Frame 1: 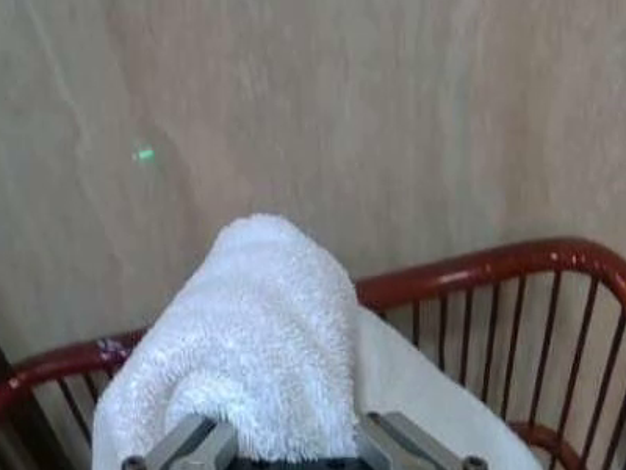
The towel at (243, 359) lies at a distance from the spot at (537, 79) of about 22.3 cm.
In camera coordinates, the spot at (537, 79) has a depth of 29.4 cm.
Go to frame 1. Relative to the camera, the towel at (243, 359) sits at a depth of 15.0 cm.
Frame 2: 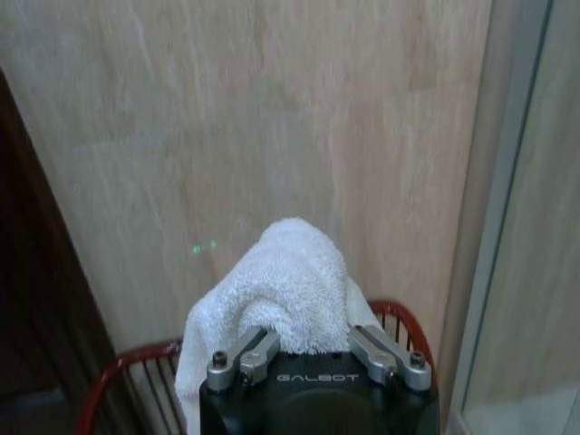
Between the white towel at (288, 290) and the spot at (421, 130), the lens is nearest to the white towel at (288, 290).
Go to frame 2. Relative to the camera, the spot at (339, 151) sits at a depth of 33.8 cm.
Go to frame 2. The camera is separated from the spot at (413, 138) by 34.2 cm.
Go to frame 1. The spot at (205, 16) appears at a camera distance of 24.8 cm.
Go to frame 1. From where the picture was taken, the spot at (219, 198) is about 30.0 cm away.
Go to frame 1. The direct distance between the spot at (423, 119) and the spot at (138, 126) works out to 15.9 cm.
